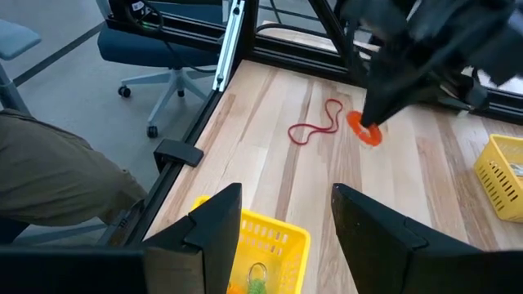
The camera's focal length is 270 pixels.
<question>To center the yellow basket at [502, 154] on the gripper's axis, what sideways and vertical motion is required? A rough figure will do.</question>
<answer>Right: 12 inches and down: 3 inches</answer>
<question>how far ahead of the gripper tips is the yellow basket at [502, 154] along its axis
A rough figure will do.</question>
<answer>9 inches</answer>
